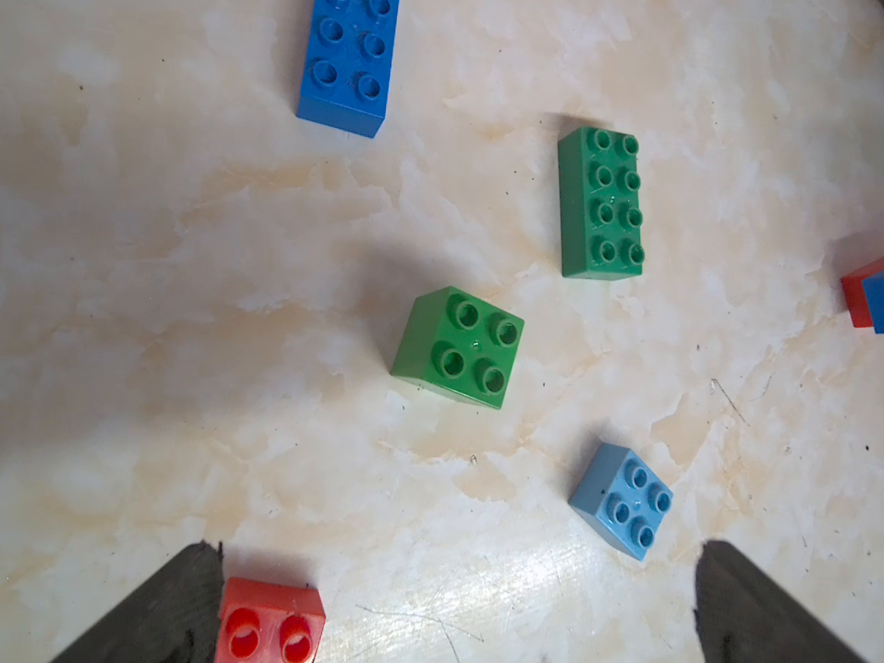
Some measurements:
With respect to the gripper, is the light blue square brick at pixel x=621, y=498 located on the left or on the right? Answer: right
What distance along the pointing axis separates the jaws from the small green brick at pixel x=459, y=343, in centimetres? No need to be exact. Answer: 8
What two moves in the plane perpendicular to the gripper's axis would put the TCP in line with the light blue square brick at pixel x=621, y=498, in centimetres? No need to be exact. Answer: 7 to the right / 8 down
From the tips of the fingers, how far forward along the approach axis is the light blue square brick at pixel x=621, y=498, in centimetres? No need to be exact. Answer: 9
